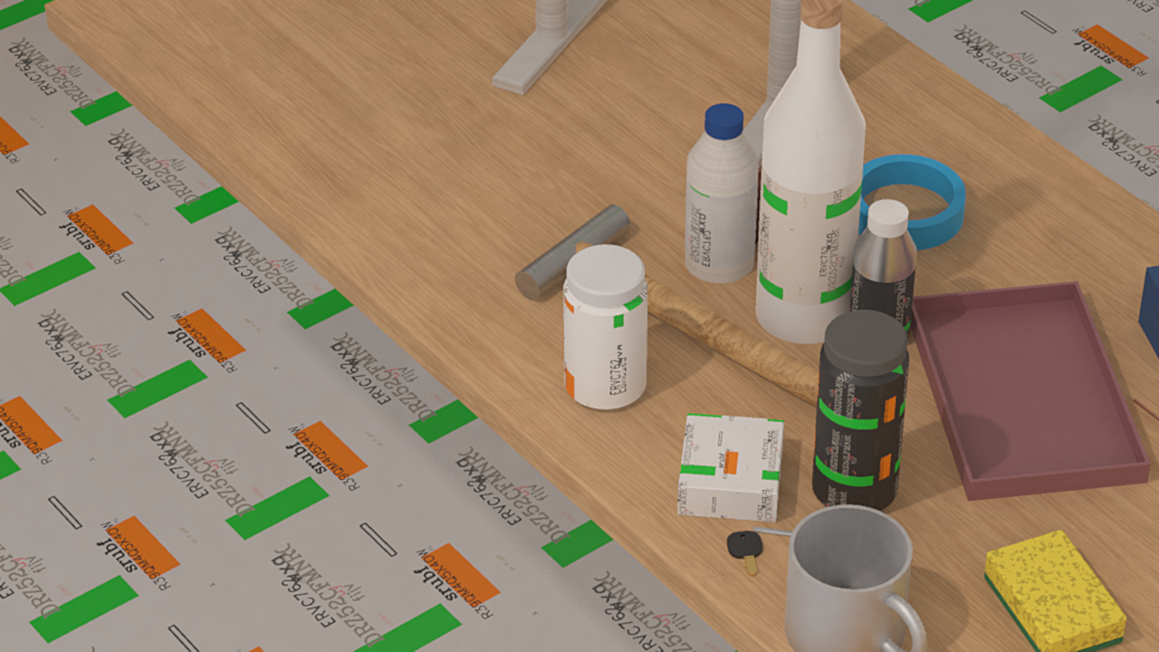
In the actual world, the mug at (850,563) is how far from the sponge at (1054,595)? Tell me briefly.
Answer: About 0.14 metres.
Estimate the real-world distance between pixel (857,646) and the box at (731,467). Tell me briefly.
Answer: Straight line: 0.19 metres.
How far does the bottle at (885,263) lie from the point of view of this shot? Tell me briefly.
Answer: It's 2.37 metres away.
